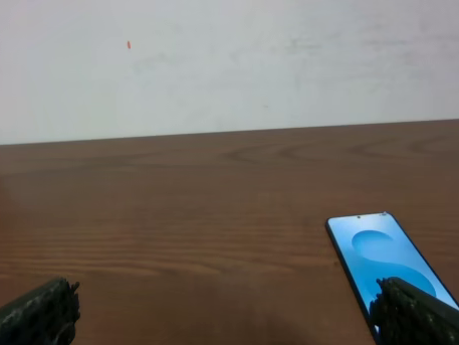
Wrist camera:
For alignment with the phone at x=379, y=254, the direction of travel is right.
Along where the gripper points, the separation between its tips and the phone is 17.7 cm.
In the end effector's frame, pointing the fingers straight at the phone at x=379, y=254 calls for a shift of 15.0 cm right and 12.7 cm down.
